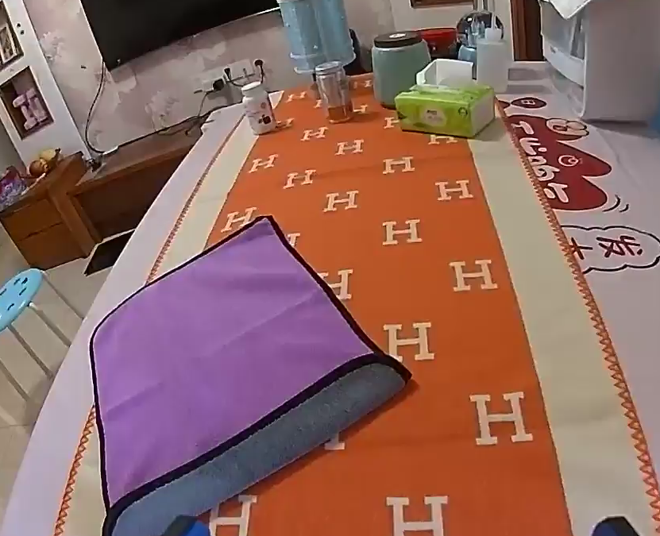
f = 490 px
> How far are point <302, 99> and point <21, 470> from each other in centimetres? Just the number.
91.0
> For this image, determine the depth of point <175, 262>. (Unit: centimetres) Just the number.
65.8
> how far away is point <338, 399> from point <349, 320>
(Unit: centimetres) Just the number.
10.7
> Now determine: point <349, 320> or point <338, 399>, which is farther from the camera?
point <349, 320>
